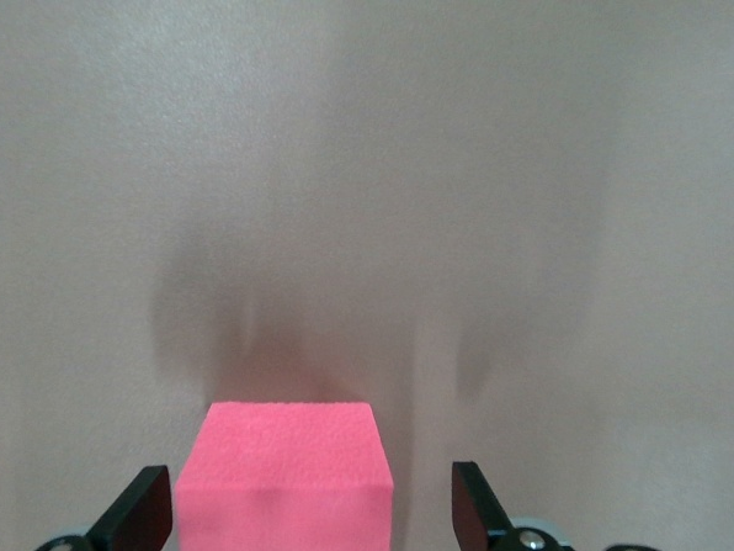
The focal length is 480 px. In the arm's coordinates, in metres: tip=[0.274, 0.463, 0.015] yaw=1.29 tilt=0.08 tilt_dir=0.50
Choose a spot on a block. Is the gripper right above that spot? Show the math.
Block: pixel (281, 494)
Spot straight below the gripper: (311, 471)
Offset right in the image ~ -0.008 m
Offset up in the image ~ 0.016 m, ignoring height (the point only appears below the landing spot because of the viewpoint)
Image right, in the arm's axes = (cos(yaw), sin(yaw)) = (cos(1.29), sin(1.29)) = (0.277, 0.961)
Image up, in the arm's axes = (-sin(yaw), cos(yaw)) = (-0.961, 0.277)
Move = offset right * image right + offset up * image up = -0.008 * (0.277, 0.961) + 0.016 * (-0.961, 0.277) = (-0.018, -0.003) m
New position = tip + move = (0.274, 0.463) + (-0.018, -0.003) = (0.256, 0.460) m
Distance to move = sqrt((-0.018)**2 + (-0.003)**2) = 0.018 m
Lined up (within 0.02 m)? 0.018 < 0.02, so yes
